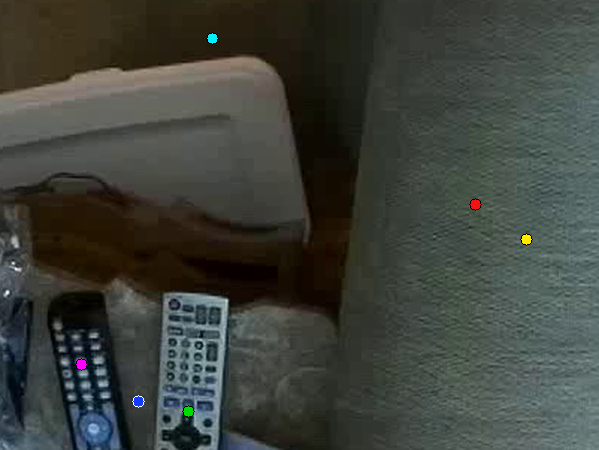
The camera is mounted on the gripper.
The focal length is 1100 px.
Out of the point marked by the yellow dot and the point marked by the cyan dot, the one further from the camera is the point marked by the cyan dot.
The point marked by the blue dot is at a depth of 85.7 centimetres.
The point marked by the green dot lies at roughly 84.1 centimetres from the camera.
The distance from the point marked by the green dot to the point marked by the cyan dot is 64.5 centimetres.
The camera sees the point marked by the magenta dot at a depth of 82.2 centimetres.
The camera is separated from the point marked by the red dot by 67.3 centimetres.
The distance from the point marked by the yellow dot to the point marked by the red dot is 3.7 centimetres.
